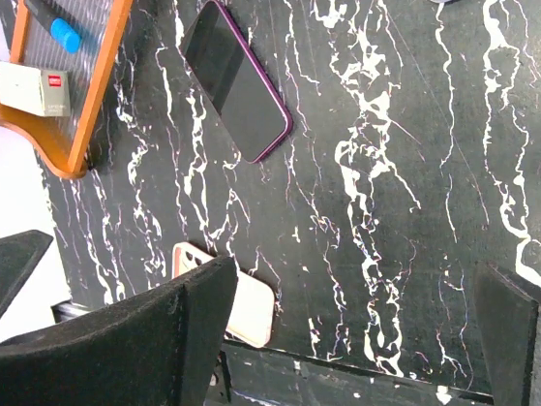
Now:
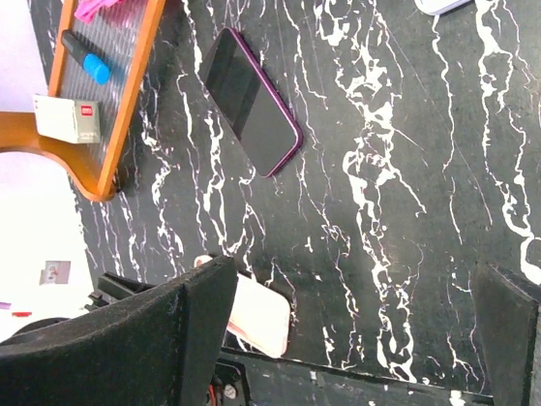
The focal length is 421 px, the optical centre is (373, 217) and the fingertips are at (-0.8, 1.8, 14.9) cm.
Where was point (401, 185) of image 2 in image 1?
[396, 179]
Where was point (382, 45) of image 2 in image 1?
[382, 30]
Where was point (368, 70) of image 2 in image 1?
[365, 56]
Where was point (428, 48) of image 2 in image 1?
[430, 38]
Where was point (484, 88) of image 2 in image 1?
[488, 84]
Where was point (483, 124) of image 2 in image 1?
[485, 121]
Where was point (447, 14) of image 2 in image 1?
[453, 2]
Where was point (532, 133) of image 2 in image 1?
[536, 133]
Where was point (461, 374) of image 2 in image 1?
[449, 370]
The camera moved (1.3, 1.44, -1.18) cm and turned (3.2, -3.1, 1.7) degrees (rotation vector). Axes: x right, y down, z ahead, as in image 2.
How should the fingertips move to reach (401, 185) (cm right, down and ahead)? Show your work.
Same point in image 1: (396, 179)
Lens distortion: small
Without the rotation = (396, 179) rotated by (-3.2, 3.1, -1.7) degrees = (418, 201)
Disparity in x = 418 - 401 = 17 px
Pixels from centre = 418 - 373 = 45 px
Depth = (focal length × move right - pixels from centre × move ahead) / disparity = (421 × 1.3 - 45 × (-1.18)) / 17 = (547.3 - (-53.1)) / 17 = 600.4 / 17 = 35.3 cm
Right of the camera = (x - centre x) × depth / focal length = (401 - 373) × 35.3 / 421 = 2.3 cm
Down from the camera = (y - centre y) × depth / focal length = (185 - 217) × 35.3 / 421 = -2.7 cm
From the fingertips = (right, down, depth) - fingertips = (2.3, -2.7, 35.3) - (-0.8, 1.8, 14.9) = (3.1, -4.5, 20.4) cm
Between the fingers? no
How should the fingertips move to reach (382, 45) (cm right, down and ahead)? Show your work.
Same point in image 1: (382, 30)
Lens distortion: small
Without the rotation = (382, 30) rotated by (-3.2, 3.1, -1.7) degrees = (399, 57)
Disparity in x = 399 - 382 = 17 px
Pixels from centre = 399 - 373 = 26 px
Depth = (focal length × move right - pixels from centre × move ahead) / disparity = (421 × 1.3 - 26 × (-1.18)) / 17 = (547.3 - (-30.68)) / 17 = 577.98 / 17 = 34.0 cm
Right of the camera = (x - centre x) × depth / focal length = (382 - 373) × 34.0 / 421 = 0.7 cm
Down from the camera = (y - centre y) × depth / focal length = (45 - 217) × 34.0 / 421 = -13.9 cm
From the fingertips = (right, down, depth) - fingertips = (0.7, -13.9, 34.0) - (-0.8, 1.8, 14.9) = (1.5, -15.7, 19.1) cm
Between the fingers? no
